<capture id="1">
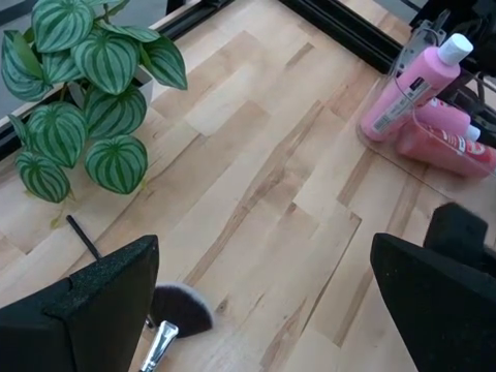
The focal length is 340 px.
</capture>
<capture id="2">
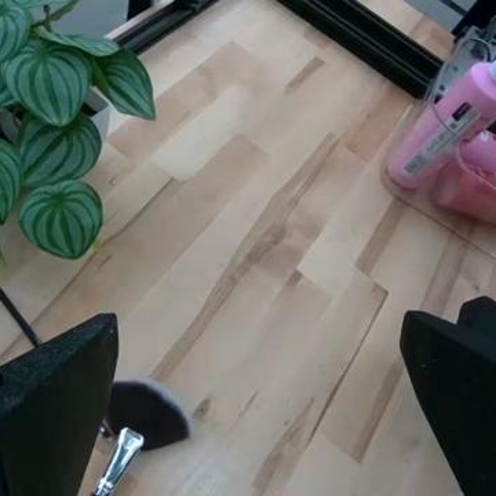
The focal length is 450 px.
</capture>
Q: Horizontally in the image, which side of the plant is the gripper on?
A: right
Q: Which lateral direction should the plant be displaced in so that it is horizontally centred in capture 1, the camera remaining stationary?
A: right
